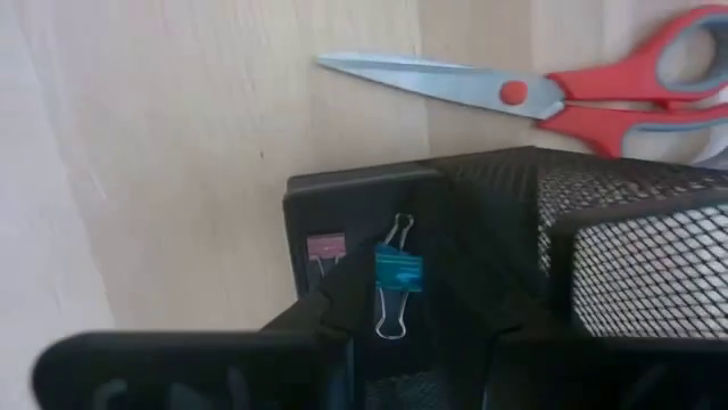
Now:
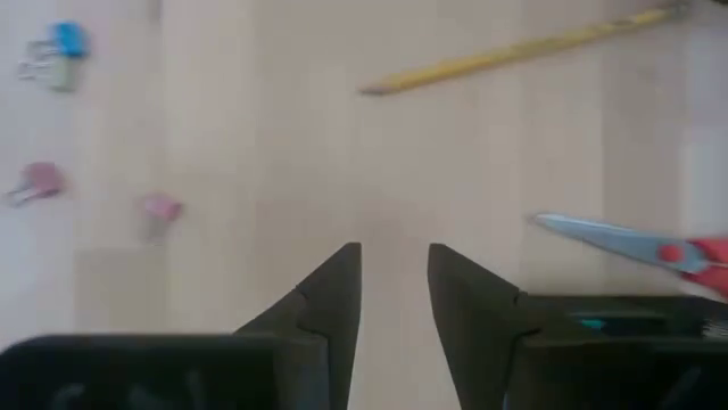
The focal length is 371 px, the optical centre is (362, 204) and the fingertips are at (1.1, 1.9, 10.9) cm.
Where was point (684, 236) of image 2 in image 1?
[537, 71]
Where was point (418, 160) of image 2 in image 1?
out of view
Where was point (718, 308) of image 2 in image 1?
[567, 158]
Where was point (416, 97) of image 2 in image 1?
out of view
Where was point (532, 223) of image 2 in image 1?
[318, 68]
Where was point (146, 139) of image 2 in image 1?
out of view
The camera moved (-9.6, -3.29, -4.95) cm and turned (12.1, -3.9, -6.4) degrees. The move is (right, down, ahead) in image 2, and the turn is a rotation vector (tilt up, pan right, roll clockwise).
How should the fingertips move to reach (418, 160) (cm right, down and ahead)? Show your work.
Match in image 1: out of view, so can't triangulate
Depth: about 19.6 cm
Right of the camera = (x - centre x) * depth / focal length = (418 - 362) * 19.6 / 371 = 3.0 cm
Down from the camera = (y - centre y) * depth / focal length = (160 - 204) * 19.6 / 371 = -2.3 cm
Offset = (right, down, depth) - fingertips = (3.0, -2.3, 19.6) - (1.1, 1.9, 10.9) = (1.9, -4.2, 8.7) cm
Would the fingertips close on that exact spot? no
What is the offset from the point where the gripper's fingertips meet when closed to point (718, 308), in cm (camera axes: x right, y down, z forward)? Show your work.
Match in image 1: (567, 158)
Lens distortion: small
Corrected for the turn = (567, 158) rotated by (-12.1, 3.9, 6.4) degrees = (602, 262)
Disparity in x = 602 - 718 = -116 px
Pixels from centre = 602 - 362 = 240 px
Depth = (focal length * move right - pixels from centre * move ahead) / disparity = (371 * (-9.6) - 240 * (-4.95)) / (-116) = (-3561.6 - (-1188)) / (-116) = -2373.6 / (-116) = 20.5 cm
Right of the camera: about 19.9 cm
Down from the camera: about 5.7 cm
Offset = (right, down, depth) - fingertips = (19.9, 5.7, 20.5) - (1.1, 1.9, 10.9) = (18.8, 3.8, 9.6) cm
Would the fingertips close on that exact spot? no
